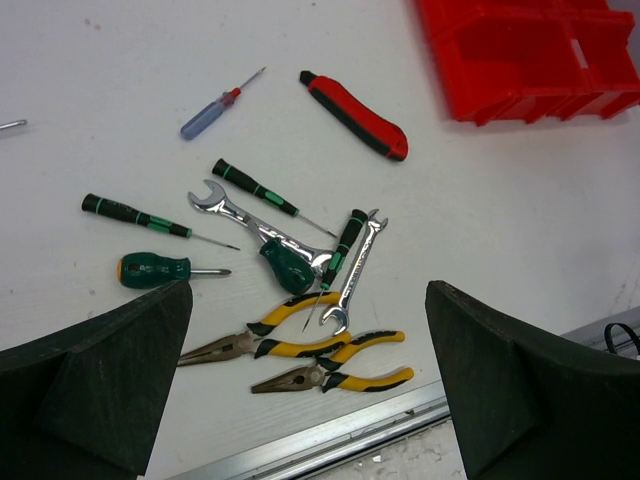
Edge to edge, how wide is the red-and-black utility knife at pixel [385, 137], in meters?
0.032
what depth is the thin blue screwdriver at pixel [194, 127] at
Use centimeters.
40.6
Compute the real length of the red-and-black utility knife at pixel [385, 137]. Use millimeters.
159
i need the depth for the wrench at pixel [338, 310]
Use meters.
0.401
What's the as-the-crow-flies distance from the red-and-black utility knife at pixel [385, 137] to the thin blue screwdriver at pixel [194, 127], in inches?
8.4
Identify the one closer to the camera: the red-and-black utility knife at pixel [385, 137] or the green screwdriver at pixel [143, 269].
green screwdriver
